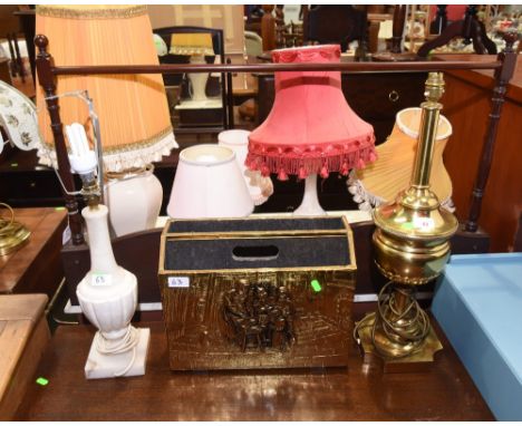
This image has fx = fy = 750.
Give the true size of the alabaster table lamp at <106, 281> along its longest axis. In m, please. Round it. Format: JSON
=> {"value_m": 0.5}
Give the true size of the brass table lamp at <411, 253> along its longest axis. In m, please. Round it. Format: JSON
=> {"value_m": 0.6}
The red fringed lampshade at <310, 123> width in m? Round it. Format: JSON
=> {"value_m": 0.3}
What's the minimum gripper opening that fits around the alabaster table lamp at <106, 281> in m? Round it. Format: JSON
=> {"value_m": 0.1}
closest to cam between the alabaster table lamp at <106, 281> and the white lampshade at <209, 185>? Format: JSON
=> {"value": "alabaster table lamp"}
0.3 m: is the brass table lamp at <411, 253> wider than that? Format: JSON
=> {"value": false}
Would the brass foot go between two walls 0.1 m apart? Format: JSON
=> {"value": false}
